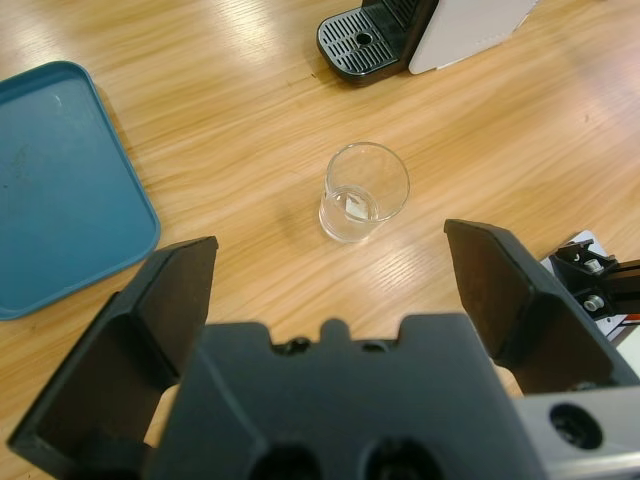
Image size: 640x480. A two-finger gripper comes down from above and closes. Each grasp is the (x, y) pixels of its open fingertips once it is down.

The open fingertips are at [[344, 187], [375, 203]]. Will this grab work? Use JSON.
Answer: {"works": false, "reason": "misses"}

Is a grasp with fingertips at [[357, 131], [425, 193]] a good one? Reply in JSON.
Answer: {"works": false, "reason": "slips"}

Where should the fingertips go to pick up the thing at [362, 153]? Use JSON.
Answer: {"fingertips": [[320, 166], [402, 218]]}

